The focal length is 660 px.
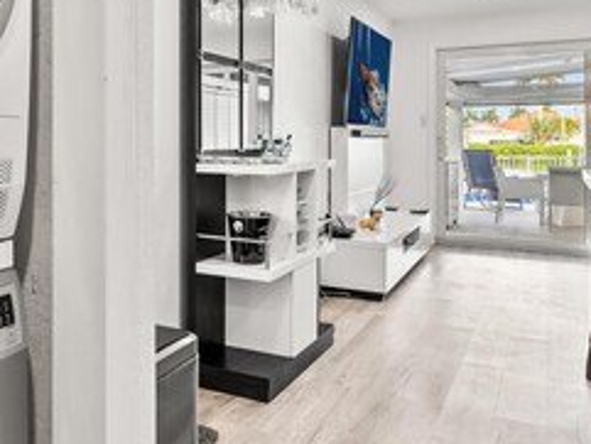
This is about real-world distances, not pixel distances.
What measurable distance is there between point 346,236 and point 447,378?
163cm

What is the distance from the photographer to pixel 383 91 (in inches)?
251

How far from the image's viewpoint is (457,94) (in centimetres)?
796

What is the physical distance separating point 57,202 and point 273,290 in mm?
2277

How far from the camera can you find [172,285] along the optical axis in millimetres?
3096

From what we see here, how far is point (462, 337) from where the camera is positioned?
4.10 metres

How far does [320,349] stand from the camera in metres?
3.58

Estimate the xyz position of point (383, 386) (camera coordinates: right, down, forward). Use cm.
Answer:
(37, 73, 325)

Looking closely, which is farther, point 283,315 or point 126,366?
point 283,315

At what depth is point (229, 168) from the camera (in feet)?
9.56

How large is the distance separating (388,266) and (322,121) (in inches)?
44.7

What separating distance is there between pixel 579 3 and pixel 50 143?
6.83 m

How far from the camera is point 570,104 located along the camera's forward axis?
7.36m

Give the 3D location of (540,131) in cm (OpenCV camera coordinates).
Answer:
(263, -105, 793)

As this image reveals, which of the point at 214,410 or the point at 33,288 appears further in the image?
the point at 214,410

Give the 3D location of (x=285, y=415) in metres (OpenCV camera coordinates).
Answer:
(-0.07, 0.78, 2.85)

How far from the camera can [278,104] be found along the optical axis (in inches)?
157

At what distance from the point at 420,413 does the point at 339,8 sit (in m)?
3.62

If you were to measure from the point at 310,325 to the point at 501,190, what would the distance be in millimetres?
5390

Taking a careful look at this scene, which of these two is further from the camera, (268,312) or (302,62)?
(302,62)

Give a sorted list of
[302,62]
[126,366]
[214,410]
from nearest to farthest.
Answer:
[126,366], [214,410], [302,62]

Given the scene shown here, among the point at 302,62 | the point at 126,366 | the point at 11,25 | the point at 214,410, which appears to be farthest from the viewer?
the point at 302,62

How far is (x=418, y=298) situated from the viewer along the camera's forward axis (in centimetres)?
503
